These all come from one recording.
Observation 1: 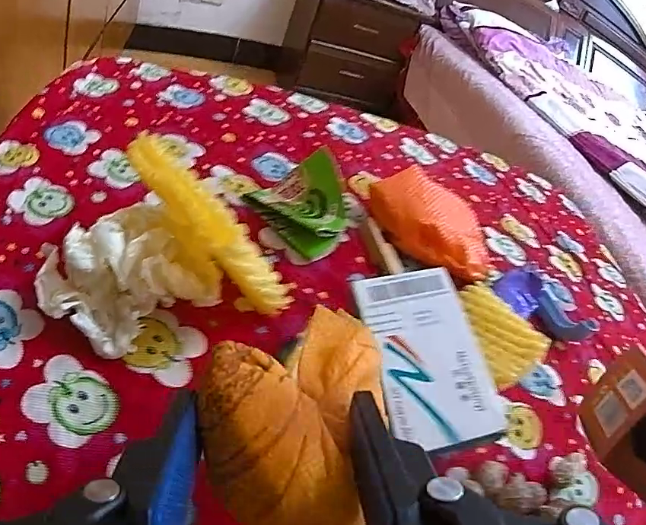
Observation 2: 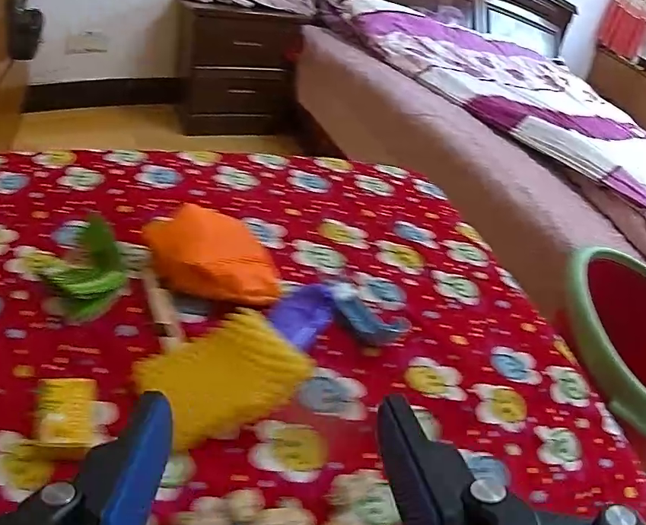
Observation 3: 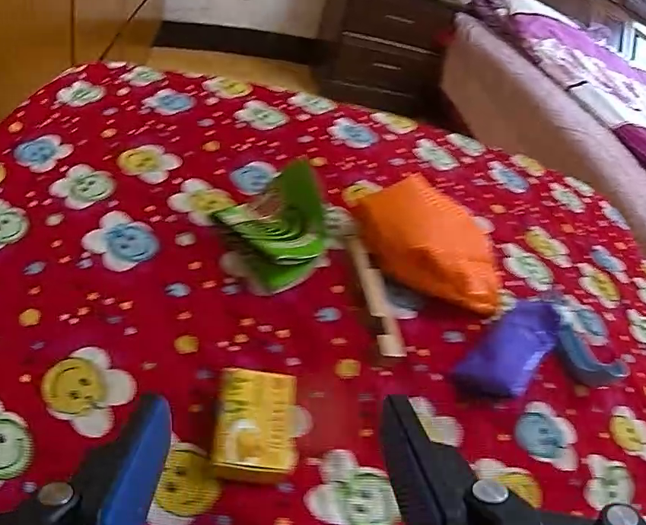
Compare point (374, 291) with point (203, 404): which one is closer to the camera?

point (203, 404)

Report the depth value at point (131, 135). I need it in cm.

29.2

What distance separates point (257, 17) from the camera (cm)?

169.2

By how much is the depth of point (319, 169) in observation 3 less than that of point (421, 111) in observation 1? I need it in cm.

126.3

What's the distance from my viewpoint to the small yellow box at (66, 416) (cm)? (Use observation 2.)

19.4

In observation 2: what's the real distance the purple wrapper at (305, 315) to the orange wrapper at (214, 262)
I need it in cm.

6.7

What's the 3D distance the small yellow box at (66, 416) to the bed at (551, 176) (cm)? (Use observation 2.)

110.0

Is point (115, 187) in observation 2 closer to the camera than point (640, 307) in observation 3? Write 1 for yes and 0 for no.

0

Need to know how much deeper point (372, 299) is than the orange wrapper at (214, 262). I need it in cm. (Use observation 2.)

5.2

